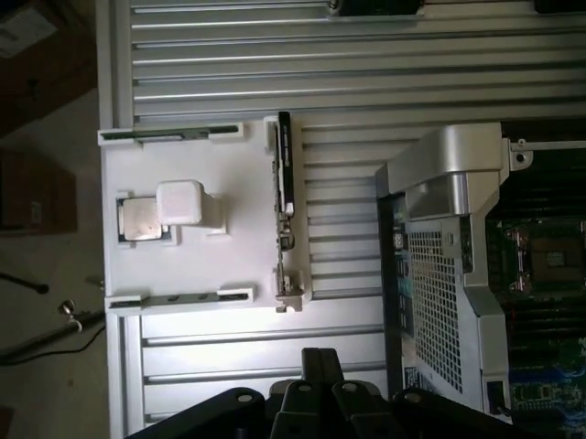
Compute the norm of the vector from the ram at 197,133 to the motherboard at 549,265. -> Best guess: 38.9 cm.
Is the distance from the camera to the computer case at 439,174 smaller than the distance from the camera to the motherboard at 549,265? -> yes
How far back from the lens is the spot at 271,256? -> The spot at 271,256 sits about 37.7 cm away.
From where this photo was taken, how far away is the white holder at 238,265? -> 37.6 cm, roughly.
